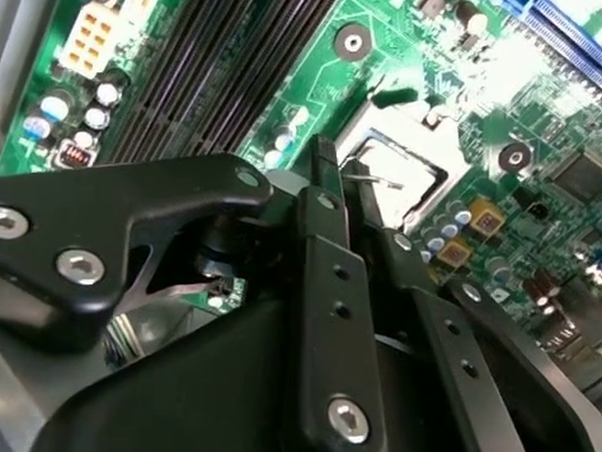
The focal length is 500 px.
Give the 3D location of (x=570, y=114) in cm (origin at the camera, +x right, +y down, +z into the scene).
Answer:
(9.4, -3.9, 17.4)

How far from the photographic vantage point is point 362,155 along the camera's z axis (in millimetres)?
171

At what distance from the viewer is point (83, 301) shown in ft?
0.216

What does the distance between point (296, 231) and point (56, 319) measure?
5.4 cm

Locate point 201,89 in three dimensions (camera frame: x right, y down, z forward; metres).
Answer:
(-0.031, -0.043, 0.157)

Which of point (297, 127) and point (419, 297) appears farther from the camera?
point (297, 127)

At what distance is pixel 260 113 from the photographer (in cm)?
16.7

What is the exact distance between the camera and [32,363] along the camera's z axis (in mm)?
67

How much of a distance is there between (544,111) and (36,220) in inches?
6.42

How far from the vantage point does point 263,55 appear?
0.498ft

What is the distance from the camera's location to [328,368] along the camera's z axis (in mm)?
71

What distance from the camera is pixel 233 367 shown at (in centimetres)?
7.3

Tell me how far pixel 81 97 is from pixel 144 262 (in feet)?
0.298

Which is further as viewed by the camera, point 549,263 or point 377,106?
point 549,263

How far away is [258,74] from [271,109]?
0.049 ft

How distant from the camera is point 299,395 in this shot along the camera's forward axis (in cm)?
6.6

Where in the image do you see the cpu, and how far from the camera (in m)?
(404, 165), 0.176 m

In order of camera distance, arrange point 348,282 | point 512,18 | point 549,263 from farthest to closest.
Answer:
point 549,263, point 512,18, point 348,282
